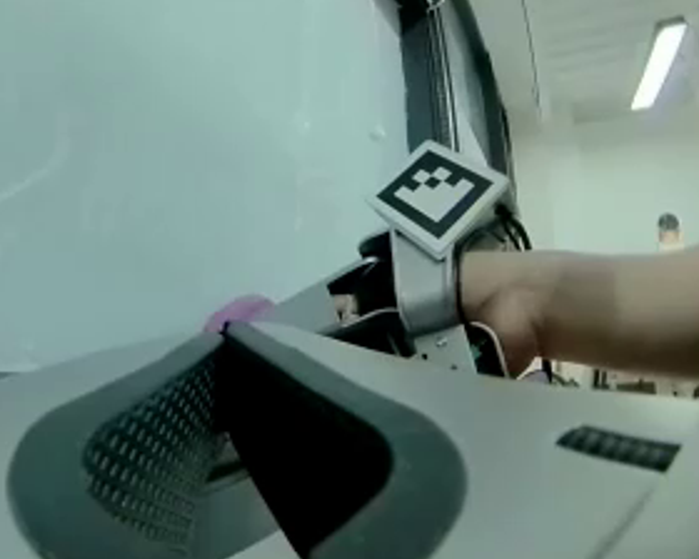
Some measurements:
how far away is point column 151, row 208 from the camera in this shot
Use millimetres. Approx. 231 mm.
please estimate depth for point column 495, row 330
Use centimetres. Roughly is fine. Approx. 23 cm.
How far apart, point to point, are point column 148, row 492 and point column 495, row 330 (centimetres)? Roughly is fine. Approx. 19 cm.
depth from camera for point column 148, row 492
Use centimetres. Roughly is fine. Approx. 8 cm.
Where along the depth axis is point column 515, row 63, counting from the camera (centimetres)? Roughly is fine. Approx. 212 cm.
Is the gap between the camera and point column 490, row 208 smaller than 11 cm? No.
